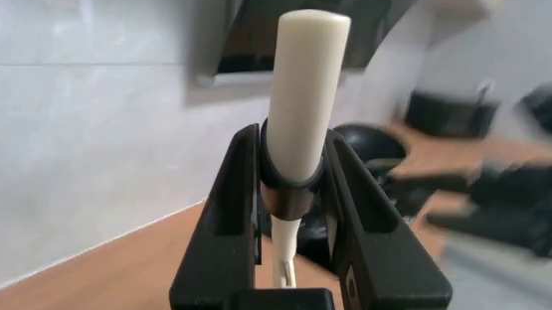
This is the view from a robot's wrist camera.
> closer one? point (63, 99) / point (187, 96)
point (63, 99)
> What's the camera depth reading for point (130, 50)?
~622 millimetres
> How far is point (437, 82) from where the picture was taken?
~1835 millimetres
